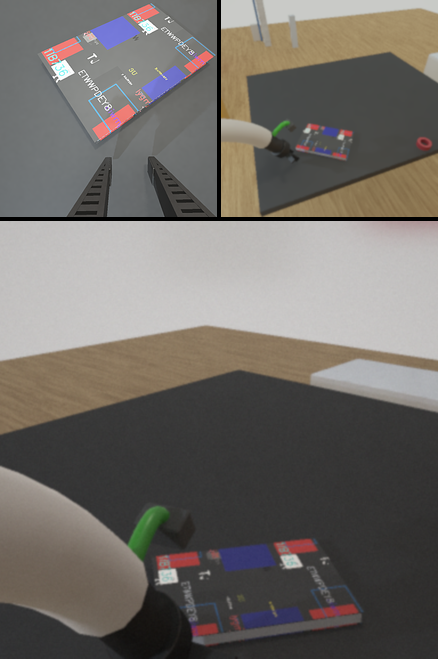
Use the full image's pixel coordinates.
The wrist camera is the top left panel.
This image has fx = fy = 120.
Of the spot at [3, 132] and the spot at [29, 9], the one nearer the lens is the spot at [3, 132].
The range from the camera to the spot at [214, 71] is 154 mm.
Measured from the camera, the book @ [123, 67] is 145 mm away.
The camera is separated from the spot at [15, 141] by 134 mm.
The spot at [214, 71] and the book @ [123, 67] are 135 mm apart.
